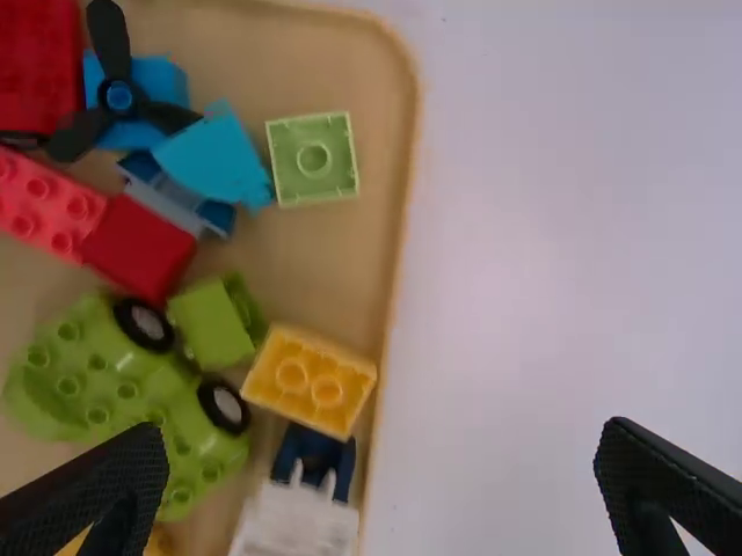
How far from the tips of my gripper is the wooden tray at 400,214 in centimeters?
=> Roughly 12.4 cm.
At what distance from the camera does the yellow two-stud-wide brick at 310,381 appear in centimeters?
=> About 19.0 cm.
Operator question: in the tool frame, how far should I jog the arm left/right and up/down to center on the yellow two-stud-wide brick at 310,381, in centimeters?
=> Move 3.0 cm to the left and 4.8 cm down.
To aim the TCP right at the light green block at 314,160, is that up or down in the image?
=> It's up.
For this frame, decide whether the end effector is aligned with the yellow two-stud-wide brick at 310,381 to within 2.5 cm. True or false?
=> False.
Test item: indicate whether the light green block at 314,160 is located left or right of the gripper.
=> Left, I think.
